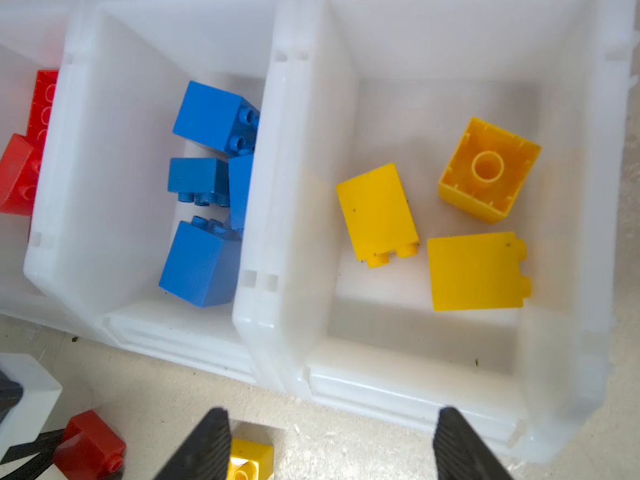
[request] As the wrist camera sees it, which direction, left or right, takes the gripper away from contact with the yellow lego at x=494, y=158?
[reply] left
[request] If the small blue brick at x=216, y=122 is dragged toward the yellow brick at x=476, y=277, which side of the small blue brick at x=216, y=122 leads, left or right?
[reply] right
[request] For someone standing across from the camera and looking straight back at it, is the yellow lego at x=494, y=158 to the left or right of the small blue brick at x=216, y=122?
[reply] left
